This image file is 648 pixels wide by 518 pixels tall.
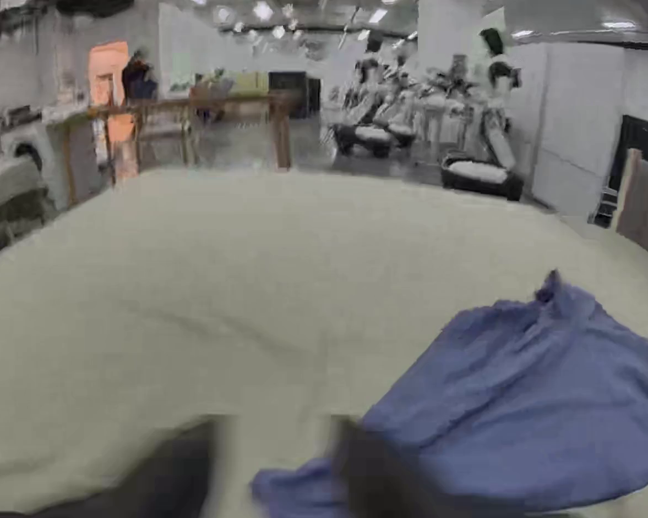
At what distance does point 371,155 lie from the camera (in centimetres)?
367.1

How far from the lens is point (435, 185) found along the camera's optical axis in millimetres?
2931

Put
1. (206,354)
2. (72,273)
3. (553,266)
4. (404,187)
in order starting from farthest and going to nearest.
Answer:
(404,187)
(553,266)
(72,273)
(206,354)

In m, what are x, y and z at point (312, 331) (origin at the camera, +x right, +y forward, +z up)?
(-0.012, 0.361, -0.085)

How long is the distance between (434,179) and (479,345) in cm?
309.1

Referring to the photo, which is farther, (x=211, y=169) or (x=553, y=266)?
(x=211, y=169)

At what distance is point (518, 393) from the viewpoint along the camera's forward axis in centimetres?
27.1

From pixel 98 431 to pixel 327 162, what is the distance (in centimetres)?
353.6

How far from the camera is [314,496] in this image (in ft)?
0.613

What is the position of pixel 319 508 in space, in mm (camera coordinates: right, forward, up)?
(3, 180, -181)

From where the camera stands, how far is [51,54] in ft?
13.377

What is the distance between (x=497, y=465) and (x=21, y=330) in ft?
1.890

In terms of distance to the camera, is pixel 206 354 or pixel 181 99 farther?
pixel 181 99

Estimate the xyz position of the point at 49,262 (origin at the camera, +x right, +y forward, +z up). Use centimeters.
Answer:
(-52.3, 44.4, 0.4)

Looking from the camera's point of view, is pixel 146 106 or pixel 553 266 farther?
pixel 146 106

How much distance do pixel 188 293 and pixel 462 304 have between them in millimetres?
395

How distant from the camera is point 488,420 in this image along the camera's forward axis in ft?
0.811

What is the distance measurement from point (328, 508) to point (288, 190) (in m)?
0.774

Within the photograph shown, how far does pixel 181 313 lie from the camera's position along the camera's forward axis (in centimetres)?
36.3

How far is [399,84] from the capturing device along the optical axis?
11.051 ft

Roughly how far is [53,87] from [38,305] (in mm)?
7858

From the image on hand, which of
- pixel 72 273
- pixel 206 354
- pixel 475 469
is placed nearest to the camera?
pixel 475 469

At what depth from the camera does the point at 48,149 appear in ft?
5.134
